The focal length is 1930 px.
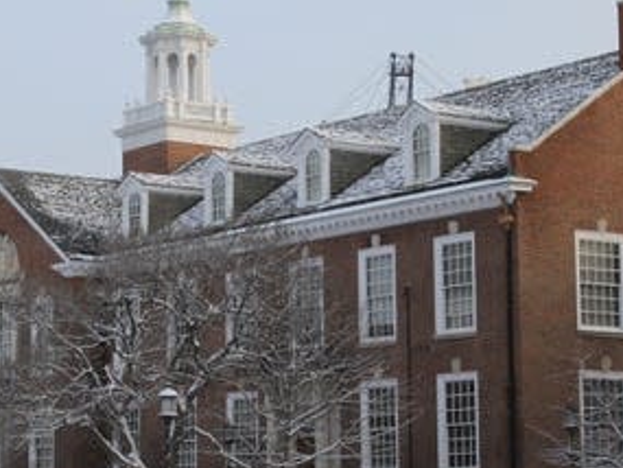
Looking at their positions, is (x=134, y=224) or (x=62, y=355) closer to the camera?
(x=62, y=355)

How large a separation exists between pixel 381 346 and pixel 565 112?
6.96 metres

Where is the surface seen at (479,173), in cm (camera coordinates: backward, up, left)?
(-4367, 136, -379)

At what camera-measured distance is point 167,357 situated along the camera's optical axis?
44620 mm

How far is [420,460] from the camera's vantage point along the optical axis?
44.4 meters

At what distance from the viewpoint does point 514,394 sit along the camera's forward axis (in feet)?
139

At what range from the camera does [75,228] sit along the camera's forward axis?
186 ft

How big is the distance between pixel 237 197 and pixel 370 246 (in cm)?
682

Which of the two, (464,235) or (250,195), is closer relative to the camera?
(464,235)

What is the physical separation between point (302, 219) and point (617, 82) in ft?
27.4

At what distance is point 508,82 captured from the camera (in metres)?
49.8

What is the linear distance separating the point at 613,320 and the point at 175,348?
10098 mm

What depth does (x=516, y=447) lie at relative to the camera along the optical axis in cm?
4215

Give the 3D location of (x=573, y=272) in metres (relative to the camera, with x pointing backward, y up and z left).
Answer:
(-43.74, -0.86, -5.90)

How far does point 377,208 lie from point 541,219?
422cm

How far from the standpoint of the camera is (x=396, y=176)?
4710cm

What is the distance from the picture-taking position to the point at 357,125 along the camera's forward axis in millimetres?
54823

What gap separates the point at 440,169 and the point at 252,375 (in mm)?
6839

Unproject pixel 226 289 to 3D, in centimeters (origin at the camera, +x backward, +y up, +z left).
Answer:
(-4362, -126, 193)

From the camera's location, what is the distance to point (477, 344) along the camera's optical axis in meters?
43.5

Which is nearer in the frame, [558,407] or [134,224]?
[558,407]
